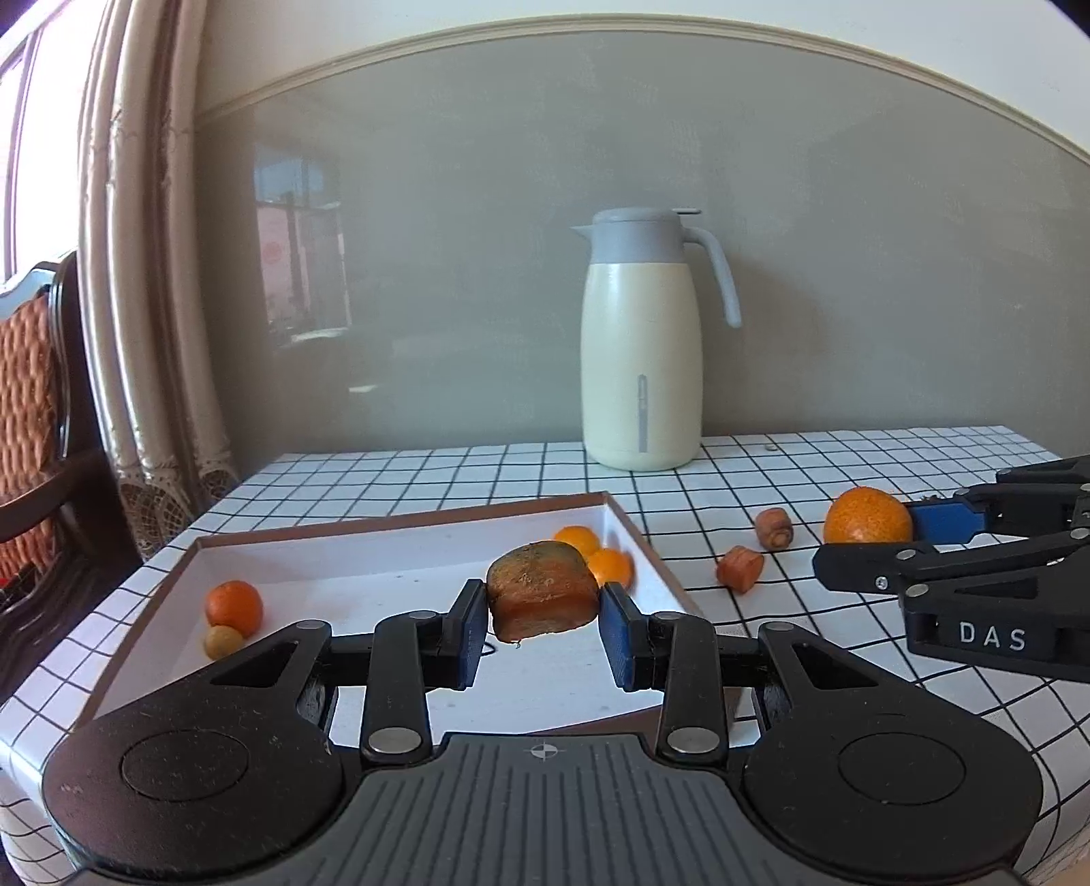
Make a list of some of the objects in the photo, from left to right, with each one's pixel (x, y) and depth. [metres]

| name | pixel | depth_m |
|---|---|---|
| white rectangular tray | [351, 576] | 0.365 |
| cream thermos jug | [642, 354] | 0.484 |
| reddish brown nut | [739, 569] | 0.320 |
| reddish brown nut | [774, 529] | 0.361 |

